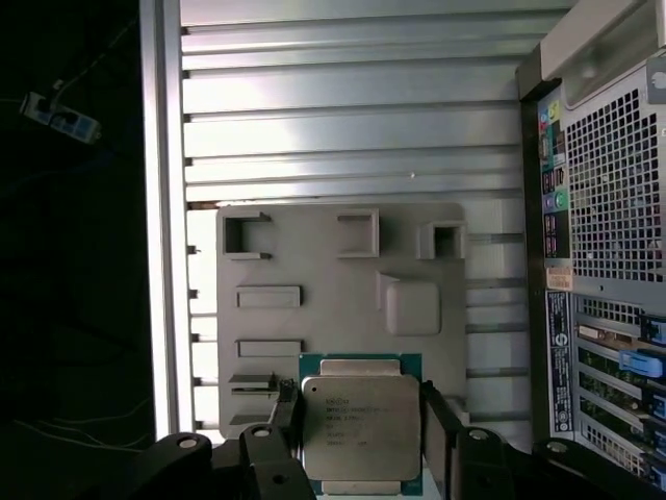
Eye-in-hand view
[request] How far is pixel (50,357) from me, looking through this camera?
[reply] About 1.214 metres
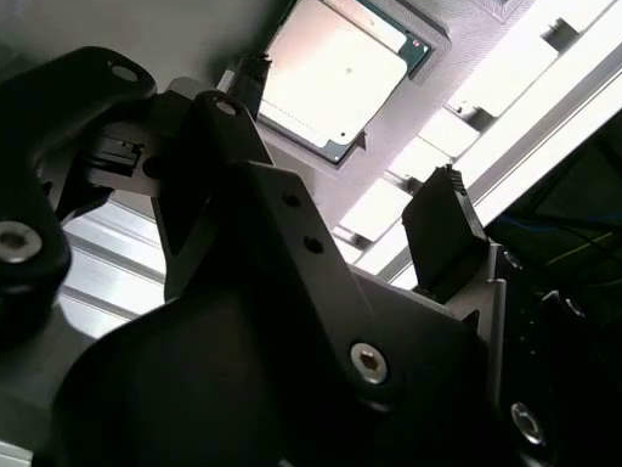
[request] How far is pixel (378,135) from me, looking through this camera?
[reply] About 0.189 metres
